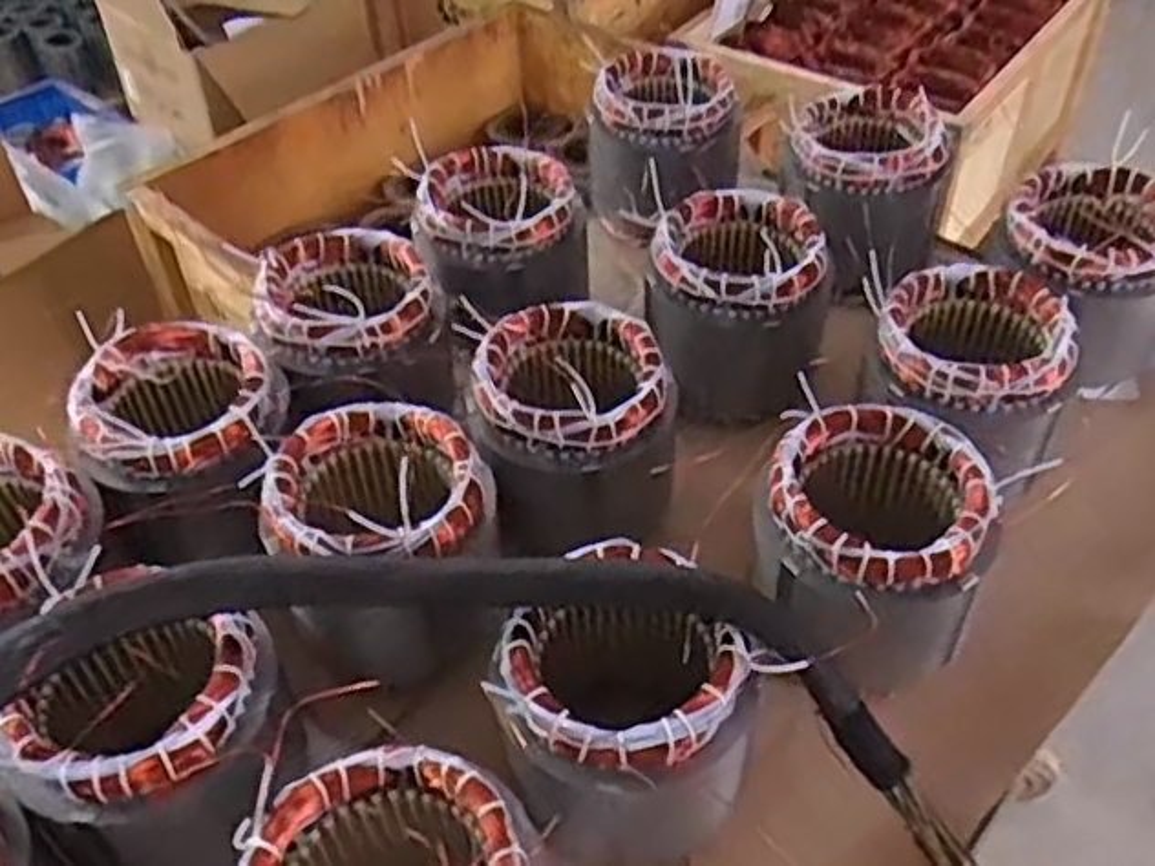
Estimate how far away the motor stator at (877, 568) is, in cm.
72.8
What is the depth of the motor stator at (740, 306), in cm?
93.8
